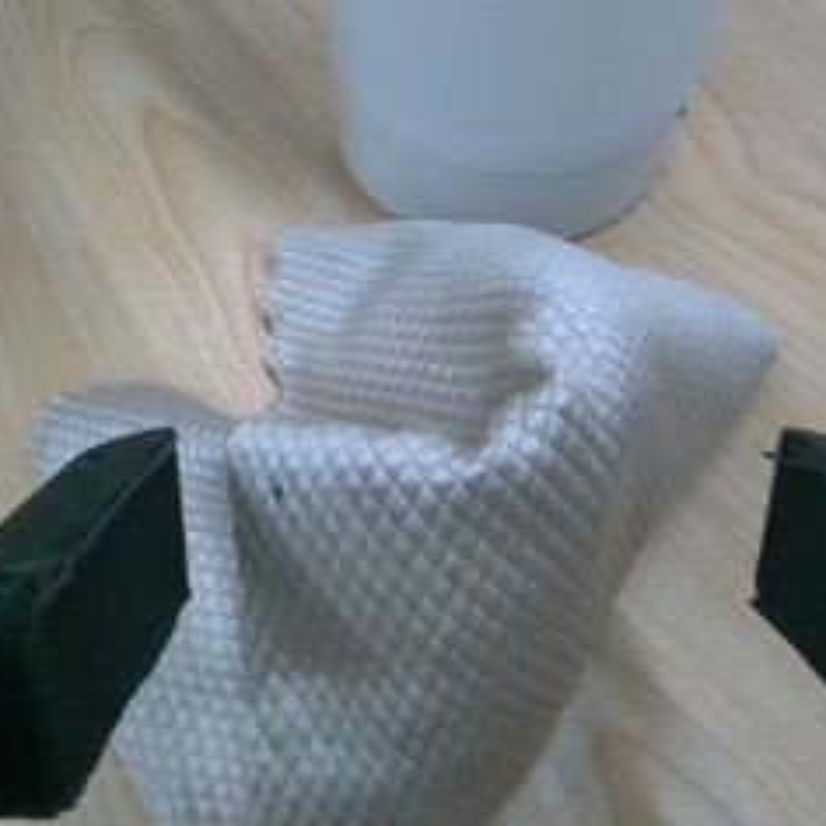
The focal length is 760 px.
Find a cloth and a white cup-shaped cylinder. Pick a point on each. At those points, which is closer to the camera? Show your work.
Cloth: pixel (442, 488), depth ≈ 9.0 cm
White cup-shaped cylinder: pixel (509, 96), depth ≈ 14.1 cm
Comparison: 9.0 < 14.1
Closer: cloth
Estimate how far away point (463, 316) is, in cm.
11.3
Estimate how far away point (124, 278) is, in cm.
17.1
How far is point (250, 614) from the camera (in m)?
0.10
